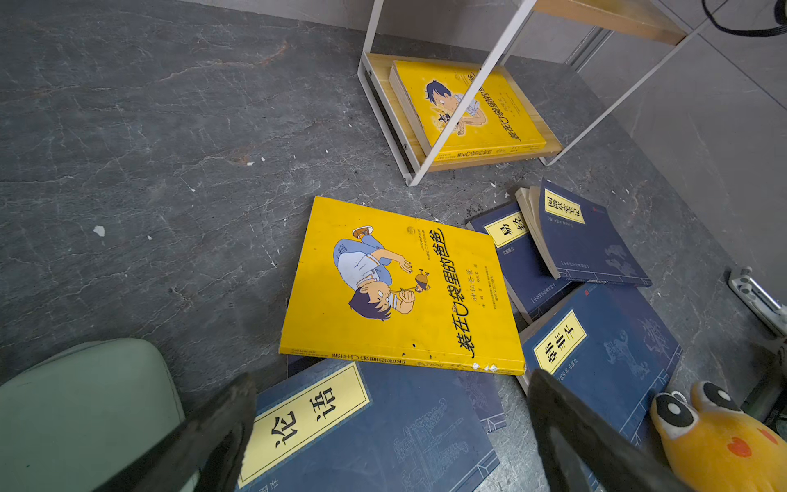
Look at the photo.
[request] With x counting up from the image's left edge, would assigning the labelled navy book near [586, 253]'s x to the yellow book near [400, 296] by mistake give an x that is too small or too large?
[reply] too large
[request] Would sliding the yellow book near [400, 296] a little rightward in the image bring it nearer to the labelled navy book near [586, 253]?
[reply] yes
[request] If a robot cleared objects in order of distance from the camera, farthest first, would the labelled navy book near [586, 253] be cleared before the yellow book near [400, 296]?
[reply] yes
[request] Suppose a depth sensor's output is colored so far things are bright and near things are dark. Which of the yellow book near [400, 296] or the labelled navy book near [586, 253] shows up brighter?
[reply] the labelled navy book
